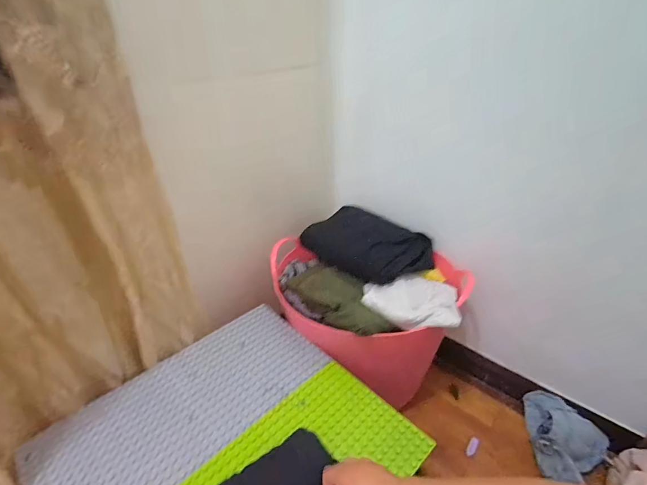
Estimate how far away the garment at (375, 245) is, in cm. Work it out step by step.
Opposite edges: (312, 224), (425, 271)
Actual span ≈ 31.6 cm
Span in pixels = √((425 − 312)² + (271 − 224)²) = 122 px
Focal length ≈ 340 px
Depth = focal length × actual span ÷ span in pixels = 340 × 31.6 ÷ 122 = 88.1 cm
